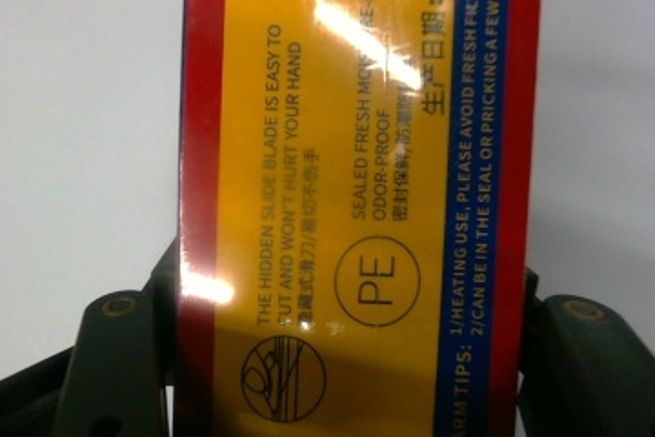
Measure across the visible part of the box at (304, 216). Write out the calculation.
True span ≈ 5.8 cm
Opposite edges: (180, 213), (527, 222)
Span in pixels = √((527 - 180)² + (222 - 213)²) = 347 px
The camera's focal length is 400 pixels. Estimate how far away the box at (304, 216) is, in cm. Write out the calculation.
Depth = focal length · true span / span in pixels = 400 · 5.8 / 347 = 6.7 cm
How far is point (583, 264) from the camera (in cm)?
13.6
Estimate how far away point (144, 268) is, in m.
0.183
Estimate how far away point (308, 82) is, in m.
0.066
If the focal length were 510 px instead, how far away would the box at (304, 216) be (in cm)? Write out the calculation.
Depth = focal length · true span / span in pixels = 510 · 5.8 / 347 = 8.5 cm
